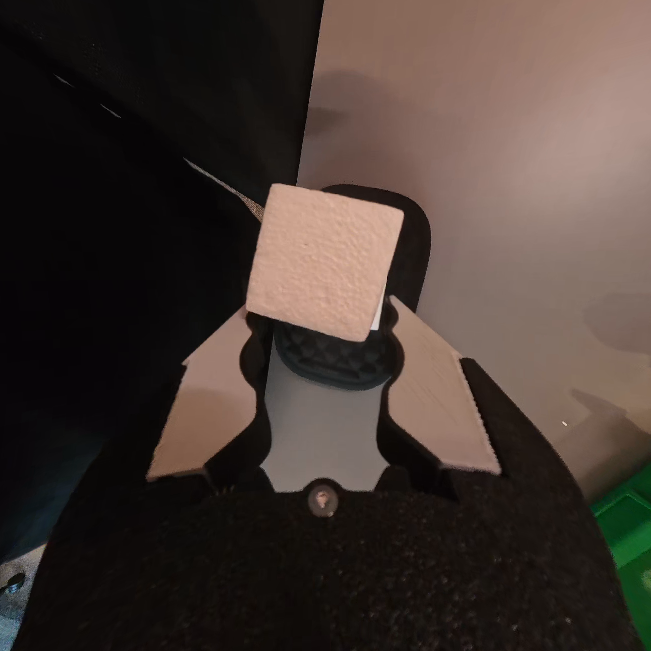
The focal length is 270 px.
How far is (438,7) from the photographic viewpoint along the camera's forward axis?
231mm

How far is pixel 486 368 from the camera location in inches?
9.98

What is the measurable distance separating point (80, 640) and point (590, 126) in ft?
1.22

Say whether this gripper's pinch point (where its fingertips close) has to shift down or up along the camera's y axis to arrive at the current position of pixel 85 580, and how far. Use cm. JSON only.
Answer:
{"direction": "down", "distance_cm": 5.6}

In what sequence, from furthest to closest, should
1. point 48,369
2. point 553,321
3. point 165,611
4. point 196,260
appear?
point 553,321
point 196,260
point 48,369
point 165,611

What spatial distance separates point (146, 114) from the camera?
6.06 inches

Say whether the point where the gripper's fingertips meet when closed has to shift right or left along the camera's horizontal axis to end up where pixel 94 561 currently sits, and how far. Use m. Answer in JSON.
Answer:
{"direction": "left", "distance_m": 0.039}

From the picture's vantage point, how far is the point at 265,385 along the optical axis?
0.29 meters

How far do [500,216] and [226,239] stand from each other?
0.24m

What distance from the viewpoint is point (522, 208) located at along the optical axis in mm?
236

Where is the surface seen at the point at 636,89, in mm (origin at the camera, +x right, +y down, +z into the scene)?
(245, -186, 215)

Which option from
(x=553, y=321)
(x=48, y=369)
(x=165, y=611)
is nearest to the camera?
(x=165, y=611)

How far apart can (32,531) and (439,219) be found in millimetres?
382

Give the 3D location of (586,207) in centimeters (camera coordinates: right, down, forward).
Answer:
(21.9, -9.9, 22.9)

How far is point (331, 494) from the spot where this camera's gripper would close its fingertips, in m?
0.11

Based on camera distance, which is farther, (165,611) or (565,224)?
(565,224)

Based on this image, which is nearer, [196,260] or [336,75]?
[196,260]

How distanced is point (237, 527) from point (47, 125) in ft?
0.61

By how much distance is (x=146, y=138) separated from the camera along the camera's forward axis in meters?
0.17

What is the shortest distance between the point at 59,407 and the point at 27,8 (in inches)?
7.26

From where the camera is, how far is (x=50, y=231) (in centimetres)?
13.2

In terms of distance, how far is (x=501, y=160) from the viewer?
0.772ft

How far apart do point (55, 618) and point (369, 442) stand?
262 millimetres

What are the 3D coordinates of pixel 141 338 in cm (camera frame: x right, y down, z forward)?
(-12.6, 0.9, 18.7)

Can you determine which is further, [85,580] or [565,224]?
[565,224]

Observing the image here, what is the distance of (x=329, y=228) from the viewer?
0.10 m

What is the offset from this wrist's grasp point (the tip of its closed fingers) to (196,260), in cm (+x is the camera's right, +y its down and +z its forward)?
(-10.2, -3.8, 6.5)
